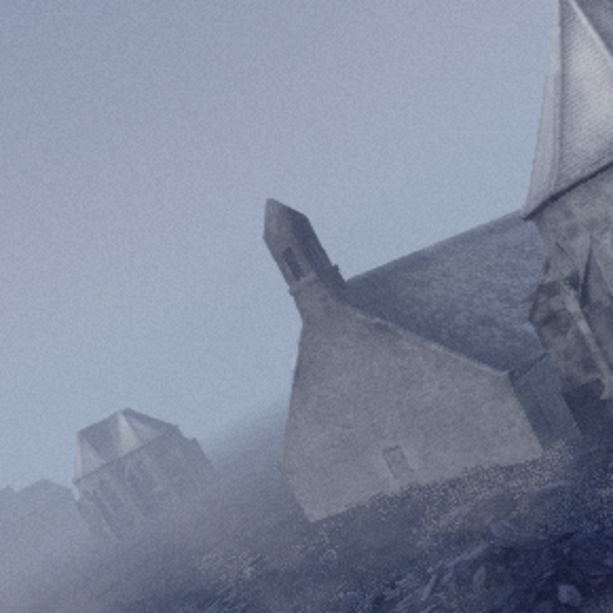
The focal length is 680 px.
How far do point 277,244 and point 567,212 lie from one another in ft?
45.3

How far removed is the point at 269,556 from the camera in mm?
28846

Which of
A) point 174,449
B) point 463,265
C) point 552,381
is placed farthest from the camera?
point 174,449

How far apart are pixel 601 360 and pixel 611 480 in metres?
3.52

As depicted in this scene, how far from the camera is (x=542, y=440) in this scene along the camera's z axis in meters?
22.8

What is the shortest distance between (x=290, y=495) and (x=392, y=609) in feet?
86.2

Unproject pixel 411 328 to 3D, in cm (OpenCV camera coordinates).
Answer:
(414, 97, 2636)

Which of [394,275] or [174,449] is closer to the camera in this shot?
[394,275]

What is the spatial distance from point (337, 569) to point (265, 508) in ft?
68.8

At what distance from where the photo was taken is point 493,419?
23667mm

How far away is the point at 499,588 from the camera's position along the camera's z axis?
45.4 feet

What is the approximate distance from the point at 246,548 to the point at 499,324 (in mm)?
17327

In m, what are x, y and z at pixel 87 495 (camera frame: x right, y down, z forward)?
(-23.83, 21.23, 75.61)

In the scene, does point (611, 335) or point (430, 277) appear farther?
point (430, 277)

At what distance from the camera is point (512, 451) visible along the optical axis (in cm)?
2339

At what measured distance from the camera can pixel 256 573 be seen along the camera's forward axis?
90.8 feet

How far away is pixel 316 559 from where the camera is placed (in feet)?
82.4

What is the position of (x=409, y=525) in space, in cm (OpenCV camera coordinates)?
(367, 785, 2303)

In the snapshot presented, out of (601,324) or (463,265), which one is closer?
(601,324)

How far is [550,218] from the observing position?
59.6 ft

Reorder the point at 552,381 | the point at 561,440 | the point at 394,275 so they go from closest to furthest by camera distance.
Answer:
the point at 561,440, the point at 552,381, the point at 394,275

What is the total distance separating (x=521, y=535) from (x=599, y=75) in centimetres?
1157

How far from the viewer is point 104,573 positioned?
52218 millimetres
